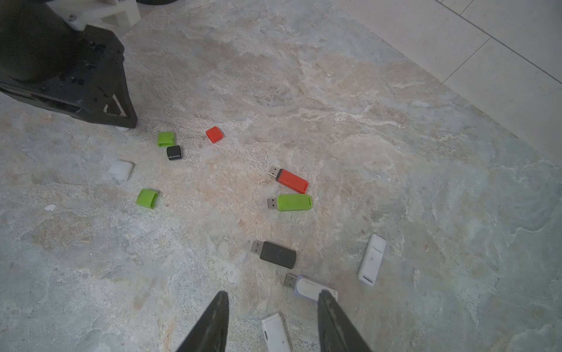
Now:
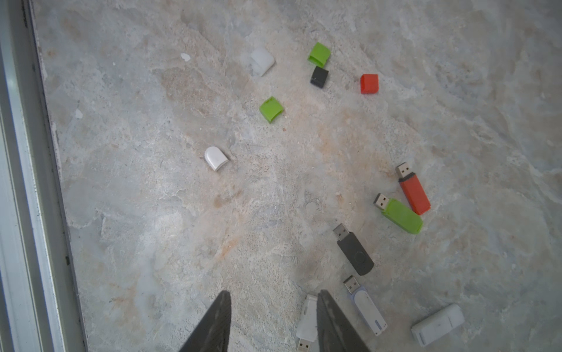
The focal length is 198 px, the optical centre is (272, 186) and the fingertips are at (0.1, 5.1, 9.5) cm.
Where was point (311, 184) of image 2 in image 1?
[213, 229]
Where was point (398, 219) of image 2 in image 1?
[292, 206]
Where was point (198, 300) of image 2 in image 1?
out of view
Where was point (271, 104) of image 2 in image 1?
[144, 195]
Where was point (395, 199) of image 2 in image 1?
[282, 194]
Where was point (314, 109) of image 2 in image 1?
[184, 175]
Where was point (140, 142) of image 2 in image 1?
[32, 307]
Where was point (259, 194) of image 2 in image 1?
[173, 268]
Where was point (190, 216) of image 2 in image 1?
[116, 338]
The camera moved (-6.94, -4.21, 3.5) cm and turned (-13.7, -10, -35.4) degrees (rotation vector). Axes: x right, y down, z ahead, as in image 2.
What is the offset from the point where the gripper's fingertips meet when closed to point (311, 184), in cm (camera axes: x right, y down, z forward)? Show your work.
Same point in image 1: (213, 229)
Lens distortion: small
Without the rotation = (213, 229) rotated by (13.7, 10, 35.4) degrees = (248, 153)
Disparity in x = 248 − 311 = -63 px
Pixels from centre = 248 − 272 = -24 px
Depth = (focal length × move right − pixels from centre × move ahead) / disparity = (198 × (-6.94) − (-24) × 3.5) / (-63) = (-1374.12 − (-84)) / (-63) = -1290.12 / (-63) = 20.5 cm
Right of the camera = (x − centre x) × depth / focal length = (311 − 272) × 20.5 / 198 = 4.0 cm
Down from the camera = (y − centre y) × depth / focal length = (184 − 186) × 20.5 / 198 = -0.2 cm
Offset = (right, down, depth) − fingertips = (4.0, -0.2, 20.5) − (0.1, 5.1, 9.5) = (3.9, -5.3, 11.0) cm
Would closing now pinch that exact spot? no
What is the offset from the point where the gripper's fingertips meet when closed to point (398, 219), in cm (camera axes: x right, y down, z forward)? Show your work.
Same point in image 1: (292, 206)
Lens distortion: small
Without the rotation = (292, 206) rotated by (13.7, 10, 35.4) degrees = (324, 180)
Disparity in x = 324 − 398 = -74 px
Pixels from centre = 324 − 272 = 52 px
Depth = (focal length × move right − pixels from centre × move ahead) / disparity = (198 × (-6.94) − 52 × 3.5) / (-74) = (-1374.12 − 182) / (-74) = -1556.12 / (-74) = 21.0 cm
Right of the camera ≈ 13.5 cm
Down from the camera ≈ 3.2 cm
Offset = (right, down, depth) − fingertips = (13.5, 3.2, 21.0) − (0.1, 5.1, 9.5) = (13.4, -1.9, 11.5) cm
Would closing now pinch that exact spot? no
